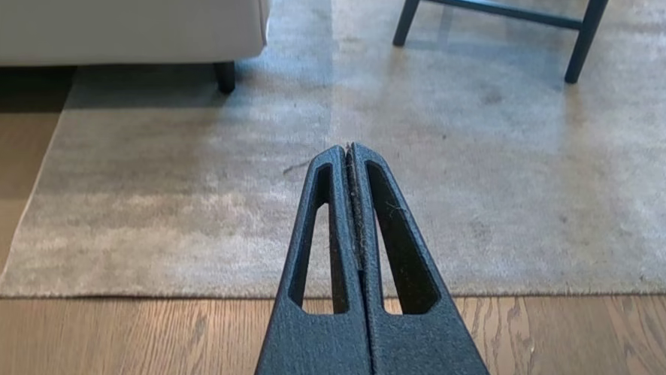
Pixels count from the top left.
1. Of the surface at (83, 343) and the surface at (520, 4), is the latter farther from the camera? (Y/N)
Y
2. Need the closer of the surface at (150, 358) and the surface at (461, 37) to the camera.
surface at (150, 358)
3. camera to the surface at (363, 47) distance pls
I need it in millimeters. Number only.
1084
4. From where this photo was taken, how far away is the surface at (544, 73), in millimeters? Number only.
1055
